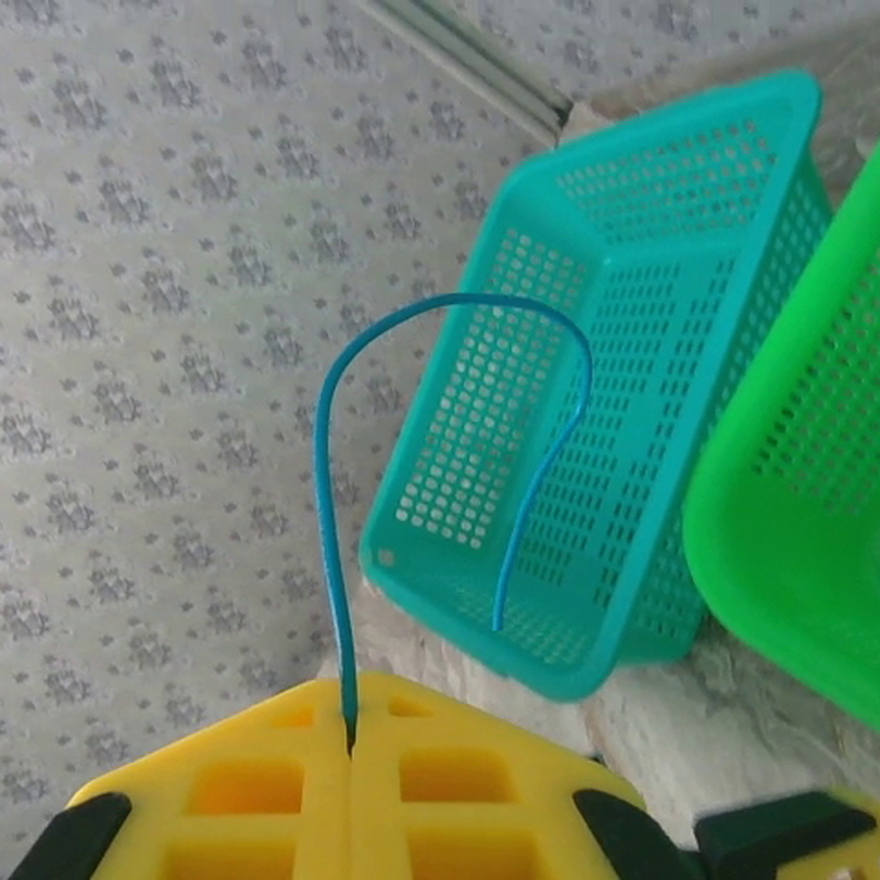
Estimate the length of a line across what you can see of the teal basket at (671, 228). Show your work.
True span ≈ 35.4 cm
Edges: (499, 671), (701, 95)
Span in pixels = √((701 − 499)² + (671 − 95)²) = 610 px
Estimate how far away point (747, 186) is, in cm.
43.9
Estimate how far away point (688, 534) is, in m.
0.332
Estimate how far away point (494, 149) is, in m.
0.780
